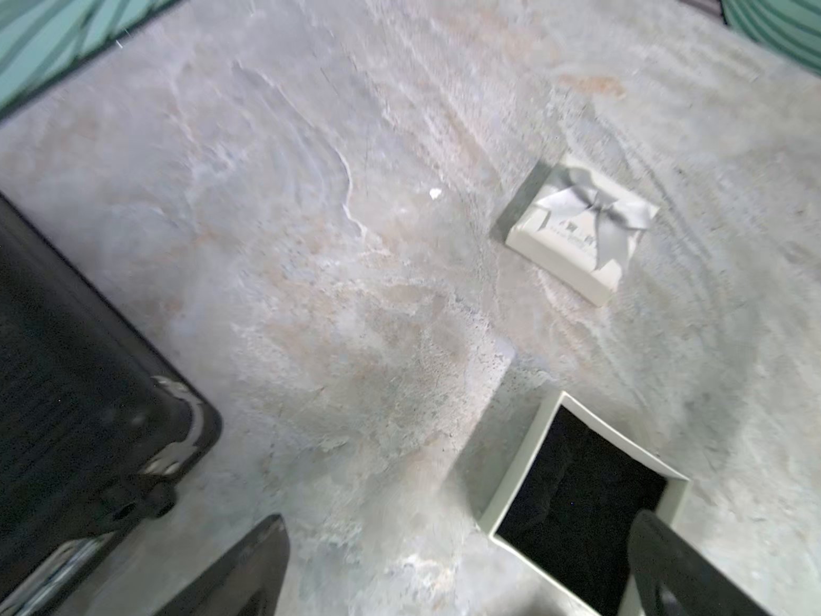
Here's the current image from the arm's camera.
Find: distance between gripper tips and the grey bow. Measure in metres.

0.200 m, roughly.

What's the depth of the white box @ (558, 400) in this frame in metres?

About 0.181 m.

Is the white box @ (558, 400) rightward of where the gripper currently is? Reply YES or NO.

YES.

